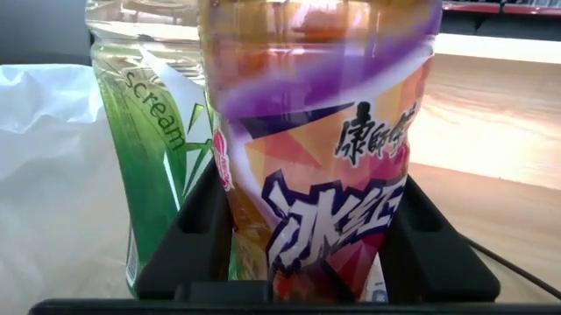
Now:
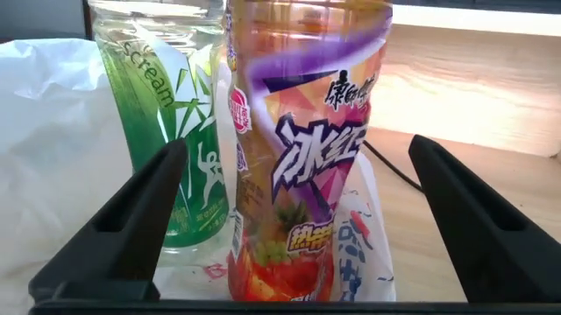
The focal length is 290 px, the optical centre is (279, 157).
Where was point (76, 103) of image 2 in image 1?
[71, 137]
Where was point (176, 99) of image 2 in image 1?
[188, 140]
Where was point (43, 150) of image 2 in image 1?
[28, 192]
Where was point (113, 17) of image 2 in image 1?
[115, 41]
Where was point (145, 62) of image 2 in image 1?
[151, 96]
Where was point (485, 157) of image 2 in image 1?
[514, 193]
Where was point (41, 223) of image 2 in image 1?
[18, 280]
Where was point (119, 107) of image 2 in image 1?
[117, 148]
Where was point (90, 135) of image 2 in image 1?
[85, 172]
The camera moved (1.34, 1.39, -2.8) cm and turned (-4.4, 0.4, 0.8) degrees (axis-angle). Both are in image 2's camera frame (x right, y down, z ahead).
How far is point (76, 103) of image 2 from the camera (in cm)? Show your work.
Match in image 1: (71, 137)
Lens distortion: small
Corrected for the turn = (71, 137) rotated by (4.4, -0.4, -0.8) degrees = (66, 117)
Shift in y = 117 − 103 = 14 px
Pixels from centre = 117 − 157 = -40 px
Depth = (focal length × move down − pixels from centre × move ahead) / shift = (290 × 1.39 − (-40) × (-2.8)) / 14 = (403.1 − 112) / 14 = 291.1 / 14 = 20.8 cm
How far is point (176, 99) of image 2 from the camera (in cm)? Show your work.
Match in image 1: (188, 140)
Lens distortion: small
Corrected for the turn = (188, 140) rotated by (4.4, -0.4, -0.8) degrees = (185, 119)
Shift in y = 119 − 99 = 20 px
Pixels from centre = 119 − 157 = -38 px
Depth = (focal length × move down − pixels from centre × move ahead) / shift = (290 × 1.39 − (-38) × (-2.8)) / 20 = (403.1 − 106.4) / 20 = 296.7 / 20 = 14.8 cm
